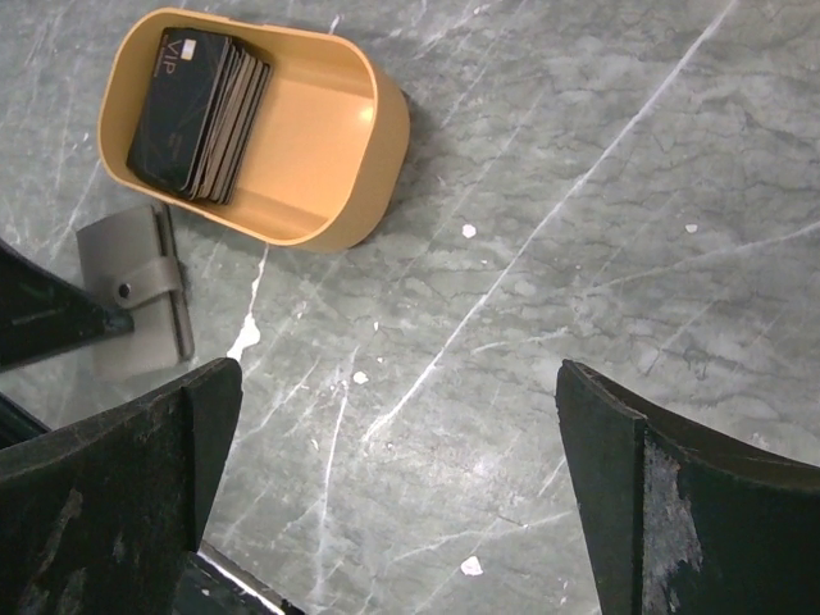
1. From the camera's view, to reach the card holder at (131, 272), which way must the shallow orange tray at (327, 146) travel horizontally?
left
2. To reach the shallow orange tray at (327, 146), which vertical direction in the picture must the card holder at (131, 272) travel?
up
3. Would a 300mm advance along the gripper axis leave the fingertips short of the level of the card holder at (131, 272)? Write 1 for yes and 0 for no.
0
